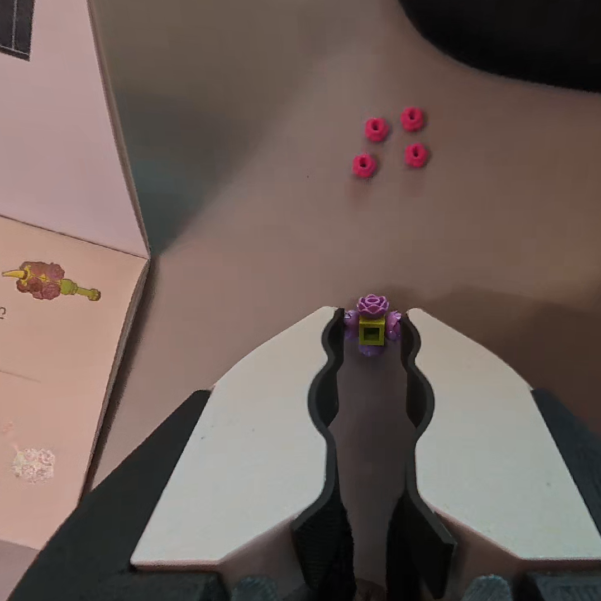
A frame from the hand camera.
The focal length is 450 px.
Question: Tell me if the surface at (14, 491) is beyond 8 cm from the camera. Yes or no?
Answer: Yes

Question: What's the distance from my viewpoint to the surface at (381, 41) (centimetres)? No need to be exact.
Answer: 16 cm from the camera.

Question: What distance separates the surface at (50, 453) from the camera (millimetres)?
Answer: I'd say 157 mm.

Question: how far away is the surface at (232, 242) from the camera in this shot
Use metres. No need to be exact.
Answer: The surface at (232, 242) sits about 0.16 m away.

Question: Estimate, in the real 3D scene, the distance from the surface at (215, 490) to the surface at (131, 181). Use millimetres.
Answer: About 95 mm apart.

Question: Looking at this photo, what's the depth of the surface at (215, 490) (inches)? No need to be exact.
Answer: Depth: 3 in.

